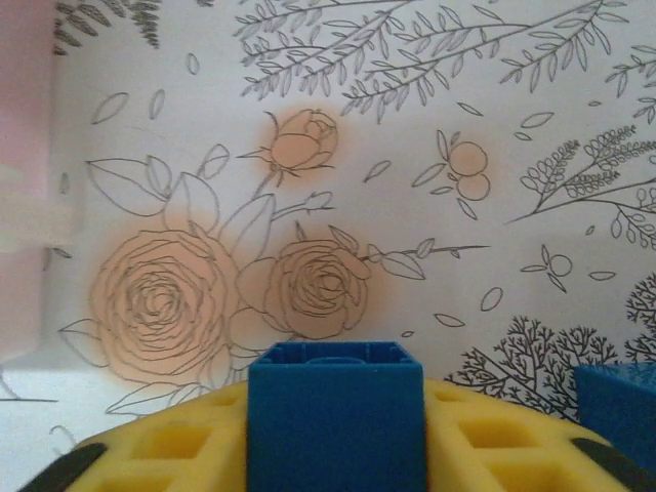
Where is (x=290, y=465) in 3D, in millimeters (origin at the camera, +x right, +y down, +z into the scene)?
(-7, 40, 72)

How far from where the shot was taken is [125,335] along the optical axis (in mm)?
105

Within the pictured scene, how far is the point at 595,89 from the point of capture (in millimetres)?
109

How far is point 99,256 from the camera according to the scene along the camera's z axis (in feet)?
0.35

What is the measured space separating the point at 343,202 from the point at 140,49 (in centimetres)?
7.4

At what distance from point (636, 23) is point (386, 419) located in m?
0.12

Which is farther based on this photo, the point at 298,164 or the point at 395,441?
the point at 298,164

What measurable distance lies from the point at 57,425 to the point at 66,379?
0.01m

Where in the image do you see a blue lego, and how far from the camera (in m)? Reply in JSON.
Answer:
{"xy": [335, 405], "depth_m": 0.073}

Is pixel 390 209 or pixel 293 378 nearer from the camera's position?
pixel 293 378

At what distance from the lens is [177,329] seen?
105 mm

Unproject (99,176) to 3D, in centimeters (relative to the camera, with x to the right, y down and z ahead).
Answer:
(-6.4, -1.9, 11.0)

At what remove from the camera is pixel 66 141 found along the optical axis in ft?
0.37

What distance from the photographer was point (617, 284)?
103 mm

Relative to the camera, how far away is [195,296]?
106 millimetres

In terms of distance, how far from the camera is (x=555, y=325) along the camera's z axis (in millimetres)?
102
